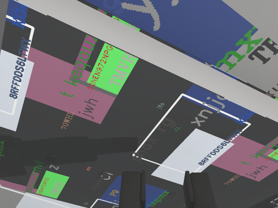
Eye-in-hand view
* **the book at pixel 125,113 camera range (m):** 0.14
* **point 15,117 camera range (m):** 0.14
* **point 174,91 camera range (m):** 0.13
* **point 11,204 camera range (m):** 0.28
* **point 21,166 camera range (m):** 0.17
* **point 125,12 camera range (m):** 0.14
